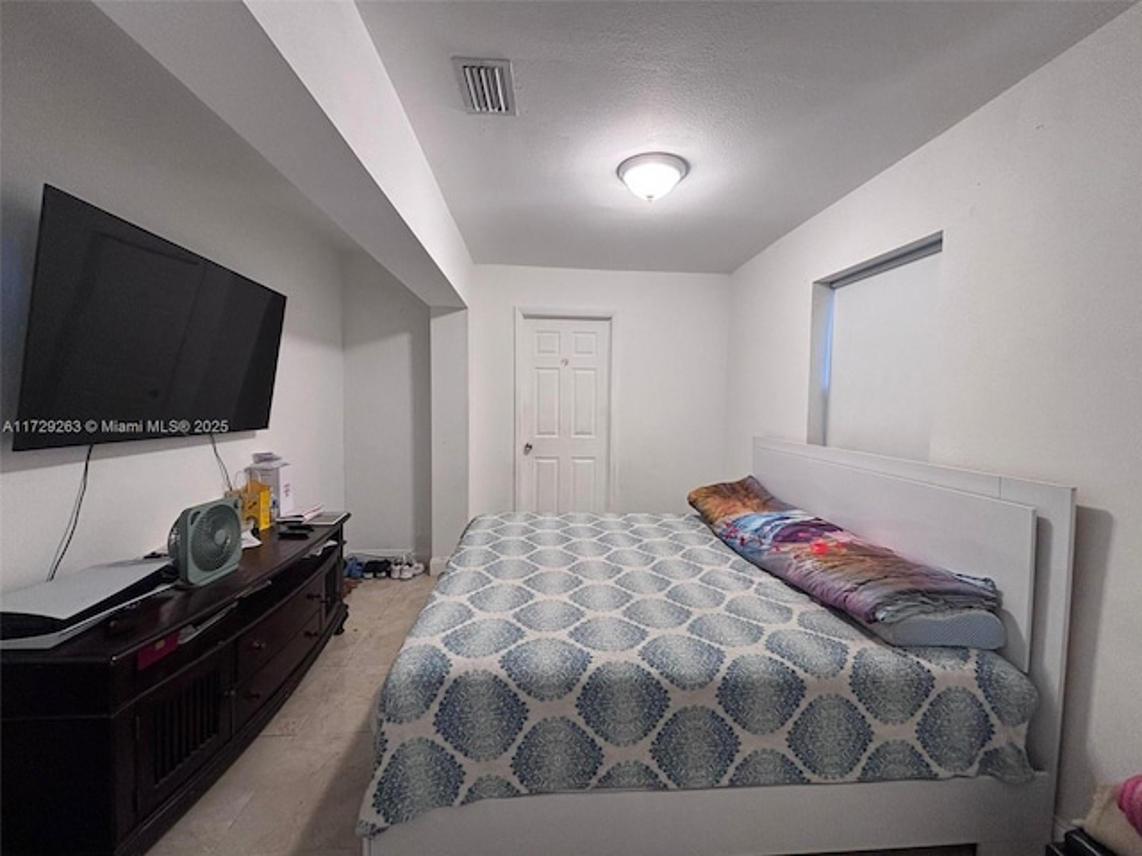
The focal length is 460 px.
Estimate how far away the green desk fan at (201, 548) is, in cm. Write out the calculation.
Opposite edges: (204, 502), (204, 586)
Real span ≈ 29.8 cm
Span in pixels = 586 - 502 = 84 px
Distance = focal length · real span / span in pixels = 460 · 29.8 / 84 = 163.2 cm
